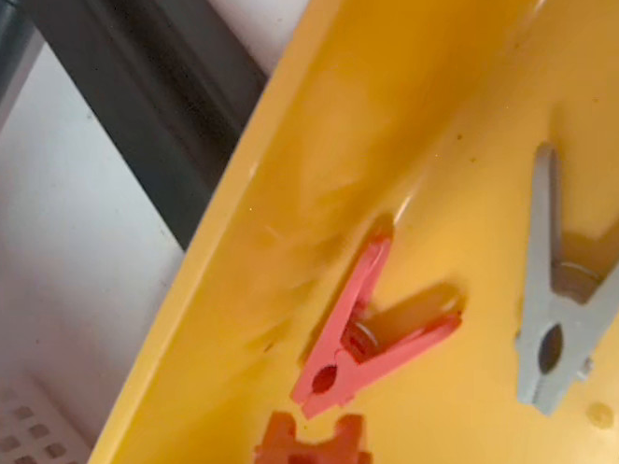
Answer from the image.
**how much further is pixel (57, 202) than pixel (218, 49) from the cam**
Around 7.5 centimeters.

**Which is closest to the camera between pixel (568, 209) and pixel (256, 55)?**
Pixel (568, 209).

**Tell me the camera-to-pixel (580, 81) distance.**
Around 13.7 centimeters.

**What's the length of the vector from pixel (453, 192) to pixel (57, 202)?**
Around 16.4 centimeters.

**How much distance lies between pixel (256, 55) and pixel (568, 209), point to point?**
Around 9.6 centimeters.

